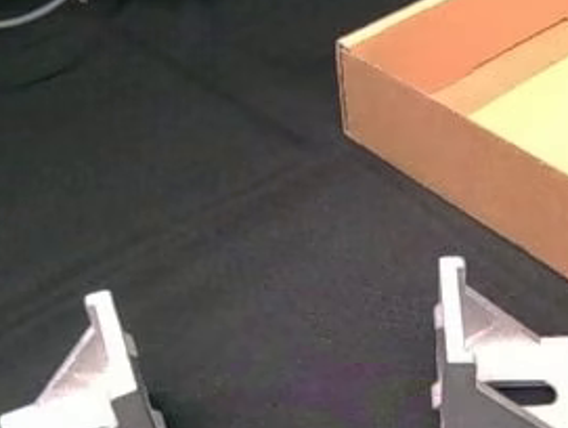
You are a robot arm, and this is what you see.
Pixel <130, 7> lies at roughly 42 cm from the camera.
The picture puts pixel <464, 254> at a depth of 27 cm.
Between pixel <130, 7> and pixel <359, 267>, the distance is 22 cm.
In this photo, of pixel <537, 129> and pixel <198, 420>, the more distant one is pixel <537, 129>.
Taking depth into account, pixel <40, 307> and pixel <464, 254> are 14 cm apart.
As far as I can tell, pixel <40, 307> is 27 cm from the camera.
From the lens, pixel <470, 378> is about 19 cm away.
